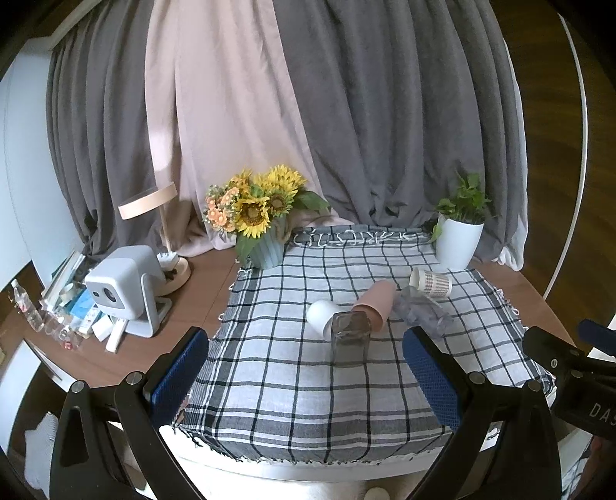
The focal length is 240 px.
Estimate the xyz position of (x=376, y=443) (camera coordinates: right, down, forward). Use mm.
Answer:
(103, 265, 257)

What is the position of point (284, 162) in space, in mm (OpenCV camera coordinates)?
(-59, -284, 636)

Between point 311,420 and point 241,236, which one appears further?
point 241,236

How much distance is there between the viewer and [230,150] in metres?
0.598

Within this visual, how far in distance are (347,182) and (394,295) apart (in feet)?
1.220

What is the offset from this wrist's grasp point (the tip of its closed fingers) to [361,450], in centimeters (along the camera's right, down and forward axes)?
(8.4, 24.5, 12.9)

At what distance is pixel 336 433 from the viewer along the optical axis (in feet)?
0.915

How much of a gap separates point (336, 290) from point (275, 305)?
150 millimetres

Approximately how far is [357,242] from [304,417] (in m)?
0.552

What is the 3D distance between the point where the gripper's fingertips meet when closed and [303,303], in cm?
40.7

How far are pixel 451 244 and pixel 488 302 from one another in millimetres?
189

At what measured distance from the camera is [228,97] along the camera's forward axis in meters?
0.515

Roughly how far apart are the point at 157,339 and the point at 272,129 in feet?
2.019

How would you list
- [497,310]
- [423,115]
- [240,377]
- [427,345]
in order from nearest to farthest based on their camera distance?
[427,345] → [240,377] → [497,310] → [423,115]

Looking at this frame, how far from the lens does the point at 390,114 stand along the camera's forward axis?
1.800 feet

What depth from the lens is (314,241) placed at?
2.469 feet

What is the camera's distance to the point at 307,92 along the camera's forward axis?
21.15 inches

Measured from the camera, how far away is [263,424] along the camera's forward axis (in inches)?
11.67

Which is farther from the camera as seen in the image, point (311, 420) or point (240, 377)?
point (240, 377)

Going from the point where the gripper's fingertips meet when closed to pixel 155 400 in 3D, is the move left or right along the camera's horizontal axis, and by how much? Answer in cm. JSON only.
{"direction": "left", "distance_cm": 5.0}

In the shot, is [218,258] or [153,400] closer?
[153,400]

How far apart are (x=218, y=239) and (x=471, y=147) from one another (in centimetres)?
87.1

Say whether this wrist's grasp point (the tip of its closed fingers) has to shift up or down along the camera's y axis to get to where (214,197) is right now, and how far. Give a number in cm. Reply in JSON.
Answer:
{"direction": "up", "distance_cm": 17.9}

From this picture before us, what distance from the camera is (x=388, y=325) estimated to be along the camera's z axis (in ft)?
1.486

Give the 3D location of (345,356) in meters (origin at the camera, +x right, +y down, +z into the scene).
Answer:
(0.072, 0.170, 0.396)

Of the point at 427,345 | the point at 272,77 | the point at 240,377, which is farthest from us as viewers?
the point at 272,77

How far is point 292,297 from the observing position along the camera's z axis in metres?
0.553
